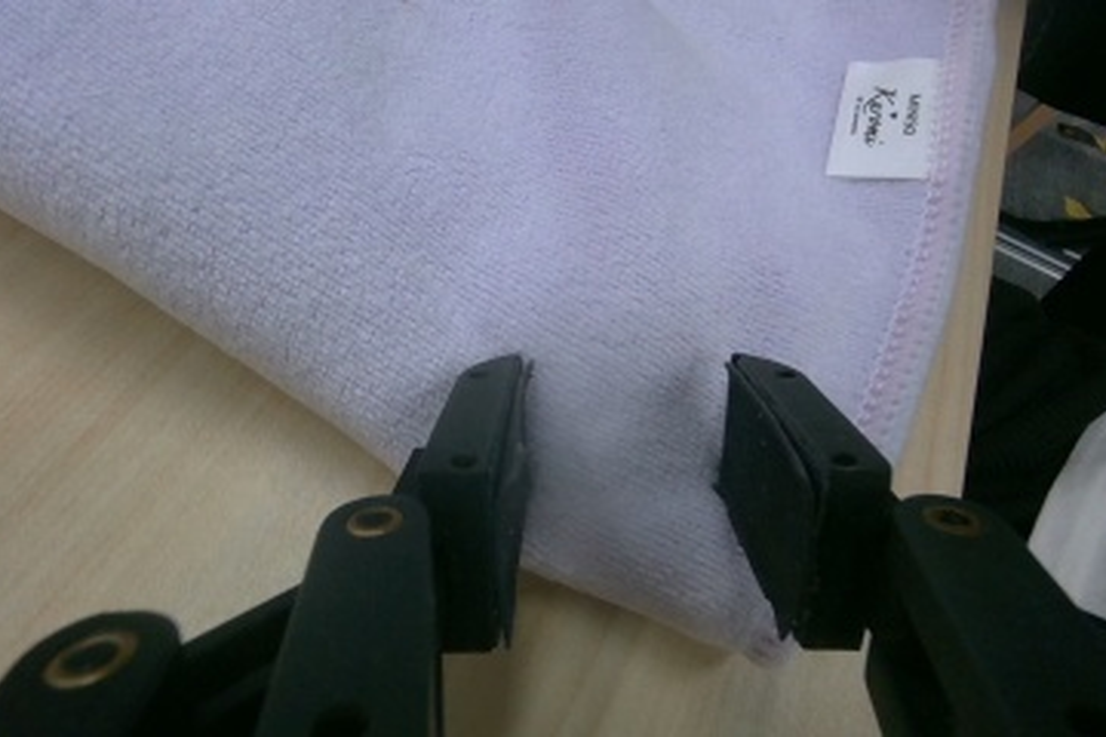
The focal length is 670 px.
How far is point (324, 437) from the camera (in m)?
0.125
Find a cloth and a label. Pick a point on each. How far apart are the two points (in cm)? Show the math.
Cloth: at (410, 188), depth: about 11.4 cm
Label: at (867, 148), depth: about 16.8 cm
Gap across the image: about 10.6 cm
Depth gap = 16.8 - 11.4 = 5.4 cm
Distance = sqrt(gap across the image^2 + depth gap^2) = sqrt(10.6^2 + 5.4^2) = 11.9 cm
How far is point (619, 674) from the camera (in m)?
0.126
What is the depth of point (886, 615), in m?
0.070
